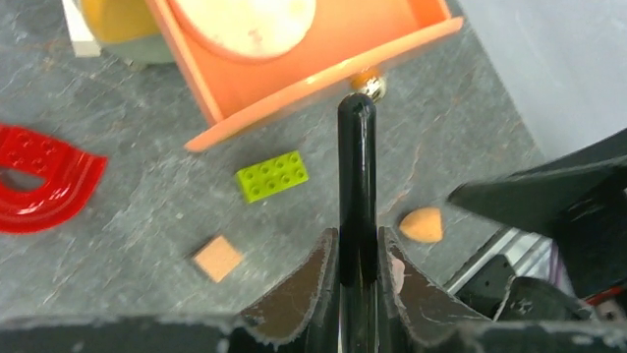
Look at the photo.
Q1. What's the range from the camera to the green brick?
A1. approximately 41.1 cm

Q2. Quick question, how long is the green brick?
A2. approximately 6.4 cm

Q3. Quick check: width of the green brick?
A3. approximately 3.2 cm

